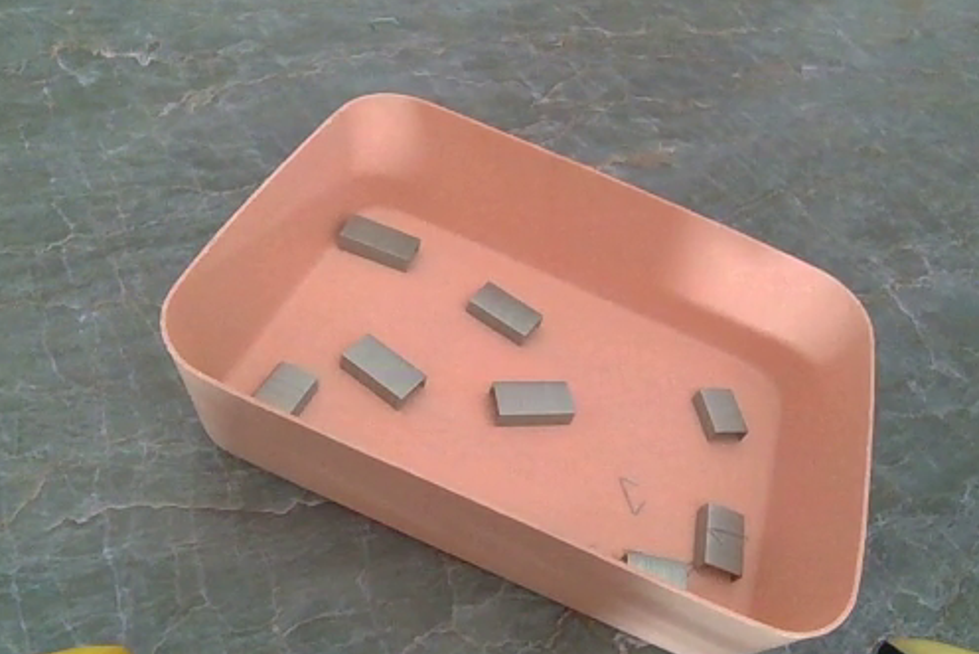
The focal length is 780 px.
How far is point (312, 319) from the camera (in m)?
0.25
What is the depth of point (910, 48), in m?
0.47
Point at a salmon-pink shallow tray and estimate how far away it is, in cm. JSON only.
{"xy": [662, 305], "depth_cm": 27.4}
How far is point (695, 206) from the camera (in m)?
0.33
